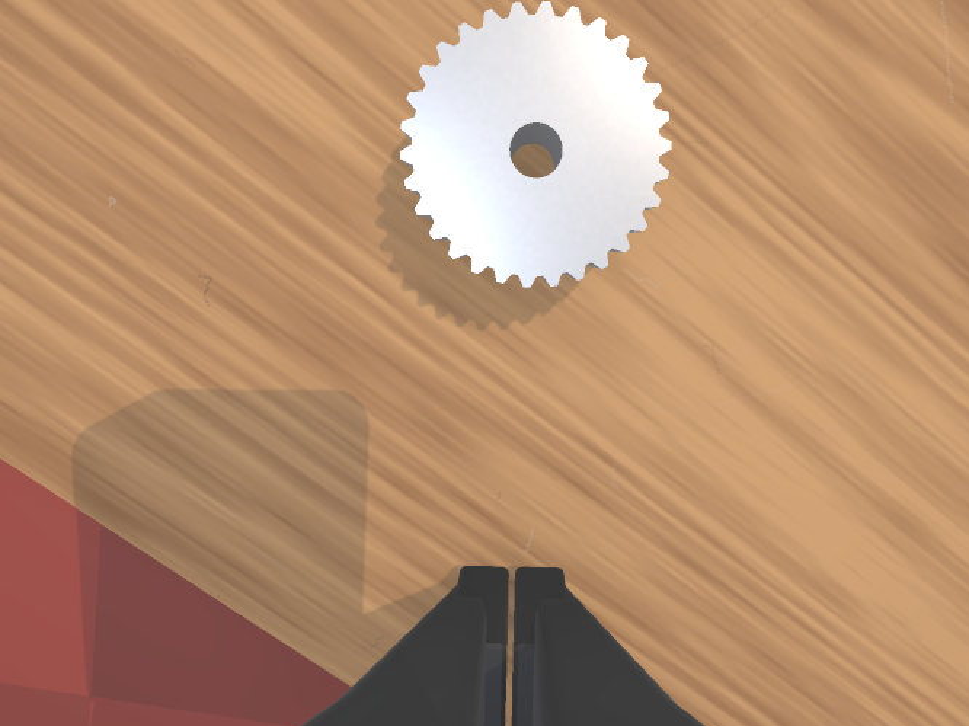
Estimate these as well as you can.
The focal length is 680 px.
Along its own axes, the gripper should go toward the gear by 0 centimeters to the right and 7 centimeters up.
